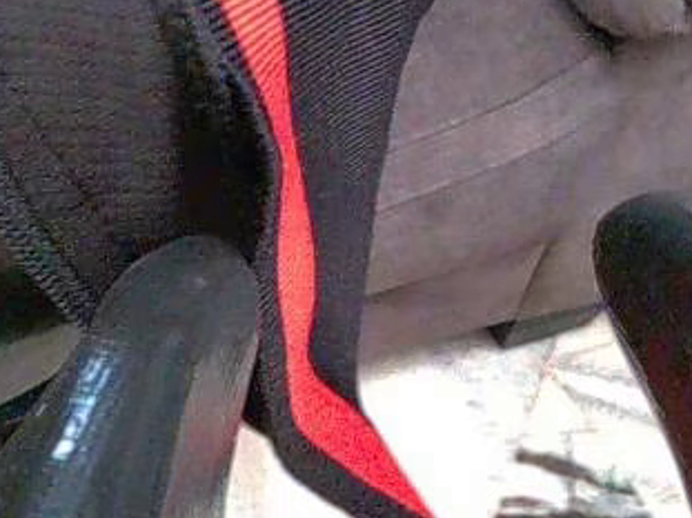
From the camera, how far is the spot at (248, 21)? 4.2in or so.
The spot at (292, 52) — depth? That's 4.7in.
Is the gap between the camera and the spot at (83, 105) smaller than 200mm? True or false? true
